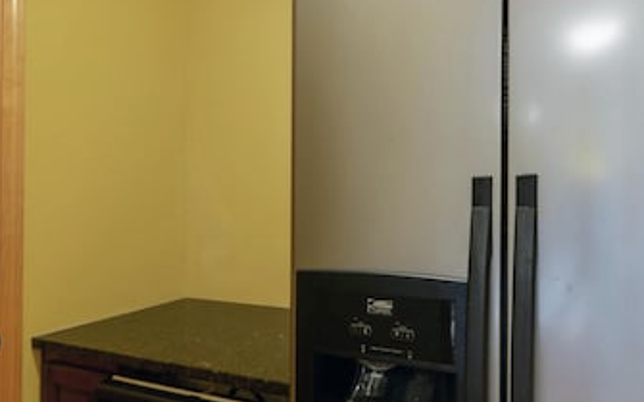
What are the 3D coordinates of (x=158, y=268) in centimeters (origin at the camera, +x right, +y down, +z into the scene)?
(-65, 27, 216)

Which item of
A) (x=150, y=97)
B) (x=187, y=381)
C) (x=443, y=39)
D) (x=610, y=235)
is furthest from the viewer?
(x=150, y=97)

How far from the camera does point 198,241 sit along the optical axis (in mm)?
2262

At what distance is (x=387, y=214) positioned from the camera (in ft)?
3.12

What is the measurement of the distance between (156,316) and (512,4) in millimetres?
1650

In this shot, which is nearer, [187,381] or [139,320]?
[187,381]

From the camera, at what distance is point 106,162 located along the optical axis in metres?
1.96

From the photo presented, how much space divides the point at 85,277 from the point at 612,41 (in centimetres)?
176

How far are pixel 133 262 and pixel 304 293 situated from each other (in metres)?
1.22

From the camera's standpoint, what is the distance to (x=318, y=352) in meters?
1.04

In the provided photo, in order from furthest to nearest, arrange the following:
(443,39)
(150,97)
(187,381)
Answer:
(150,97)
(187,381)
(443,39)

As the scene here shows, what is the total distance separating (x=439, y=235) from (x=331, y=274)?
24 cm

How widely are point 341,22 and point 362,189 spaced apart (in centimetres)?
33

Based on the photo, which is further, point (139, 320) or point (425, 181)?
point (139, 320)

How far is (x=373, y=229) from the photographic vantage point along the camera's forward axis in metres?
0.97

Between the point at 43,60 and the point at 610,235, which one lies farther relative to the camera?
the point at 43,60

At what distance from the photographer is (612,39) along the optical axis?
766 millimetres

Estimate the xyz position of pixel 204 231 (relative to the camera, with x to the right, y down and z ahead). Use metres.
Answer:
(-0.48, 0.13, 2.25)

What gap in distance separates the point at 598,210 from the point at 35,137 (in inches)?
64.5

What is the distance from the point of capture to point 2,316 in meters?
1.63

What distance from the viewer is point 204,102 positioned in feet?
7.36

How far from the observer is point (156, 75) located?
2.14 m

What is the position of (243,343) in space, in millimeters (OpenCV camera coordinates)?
(-230, 433, 1600)
